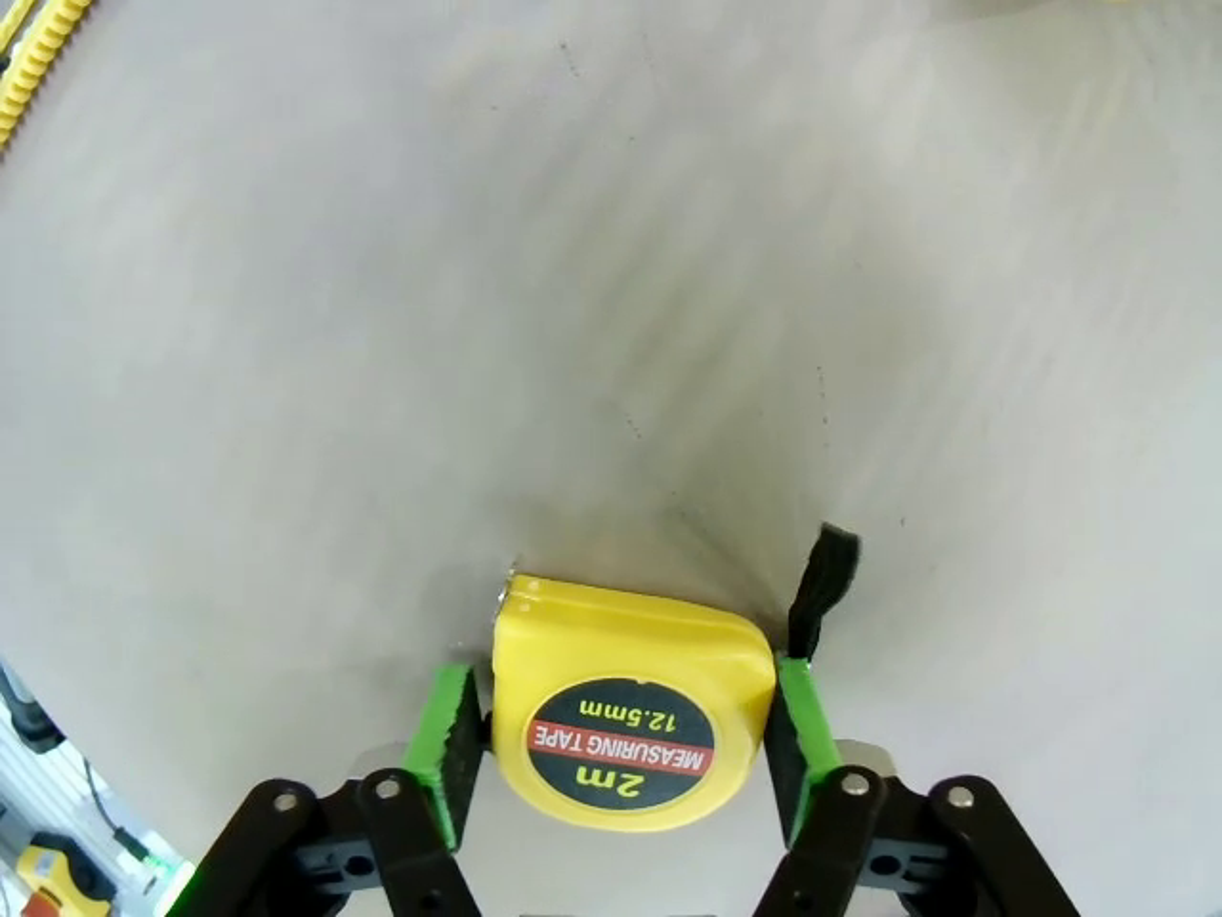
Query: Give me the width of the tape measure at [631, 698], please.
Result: 0.054 m
